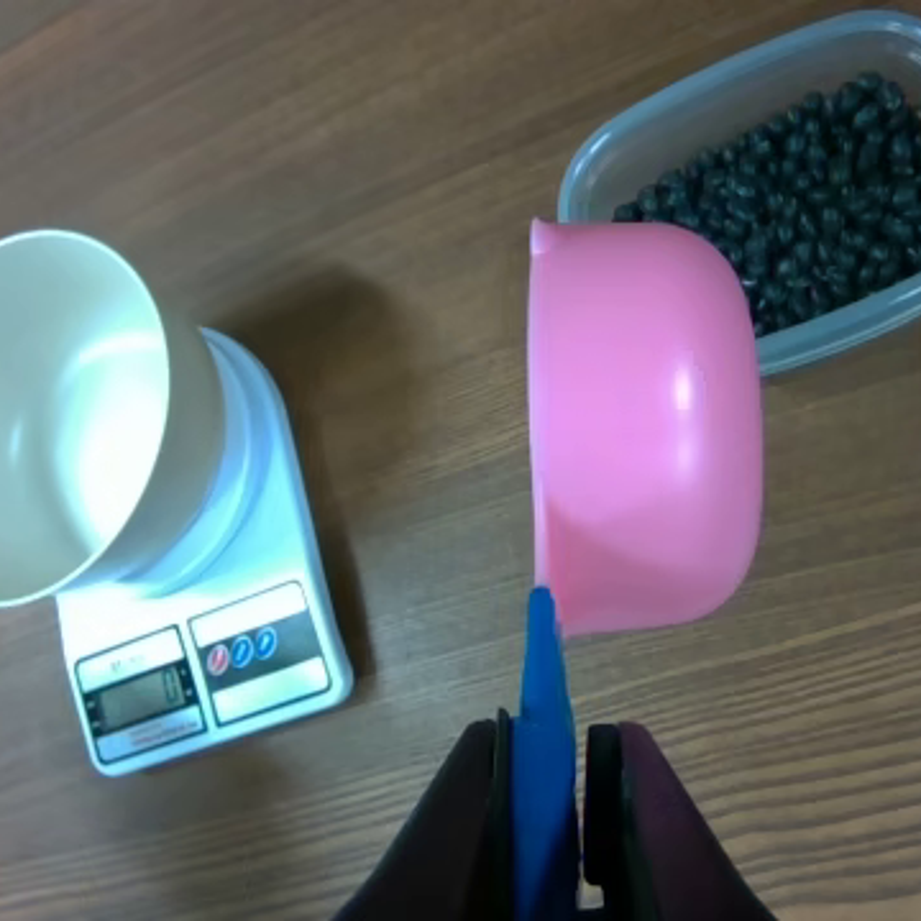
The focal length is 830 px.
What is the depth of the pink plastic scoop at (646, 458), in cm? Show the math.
Physical span ≈ 5.9 cm
Edges: (640, 226), (651, 625)
Span in the image = √((651 - 640)² + (625 - 226)²) = 399 px
Depth = focal length · physical span / span in the image = 830 · 5.9 / 399 = 12.3 cm
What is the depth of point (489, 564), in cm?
39.5
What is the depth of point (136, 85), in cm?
50.9
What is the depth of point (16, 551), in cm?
39.8
